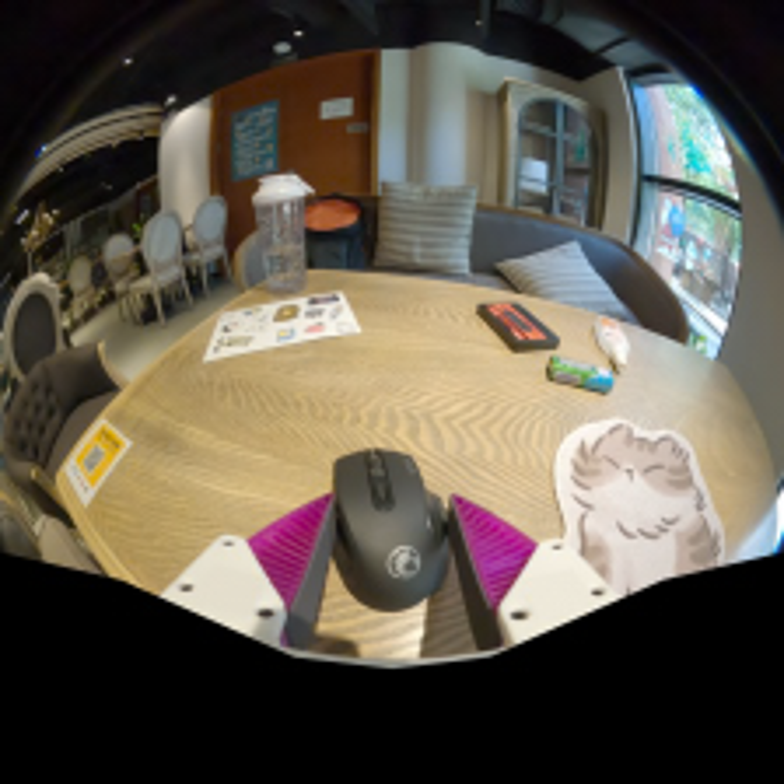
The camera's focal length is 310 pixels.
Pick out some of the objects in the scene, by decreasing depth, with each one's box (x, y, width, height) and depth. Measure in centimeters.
1. white chair: [186, 196, 45, 98], 233.5 cm
2. white chair: [130, 210, 62, 116], 179.0 cm
3. striped pillow: [374, 182, 102, 91], 117.7 cm
4. white chair: [234, 231, 32, 59], 108.6 cm
5. striped pillow: [497, 242, 140, 80], 104.5 cm
6. white sticker sheet: [203, 290, 157, 74], 44.3 cm
7. black and red box: [476, 301, 84, 53], 40.7 cm
8. clear plastic bottle: [252, 175, 60, 119], 39.8 cm

